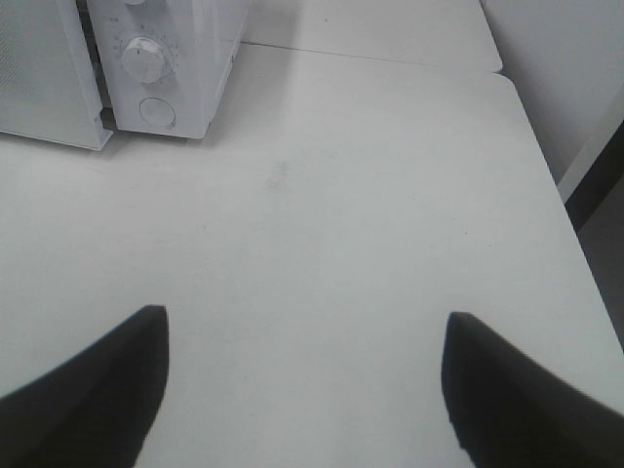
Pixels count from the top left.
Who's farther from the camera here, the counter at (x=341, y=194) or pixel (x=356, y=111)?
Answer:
Looks like pixel (x=356, y=111).
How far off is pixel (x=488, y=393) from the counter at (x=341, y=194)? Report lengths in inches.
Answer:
It comes to 15.6 in.
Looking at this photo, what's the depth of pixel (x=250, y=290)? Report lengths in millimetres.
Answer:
Close to 408 mm.
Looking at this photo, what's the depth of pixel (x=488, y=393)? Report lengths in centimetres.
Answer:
About 10.0 cm from the camera.
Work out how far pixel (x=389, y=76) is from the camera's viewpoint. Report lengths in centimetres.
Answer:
Roughly 64.7 cm from the viewpoint.
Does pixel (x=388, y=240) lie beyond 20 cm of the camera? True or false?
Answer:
True.
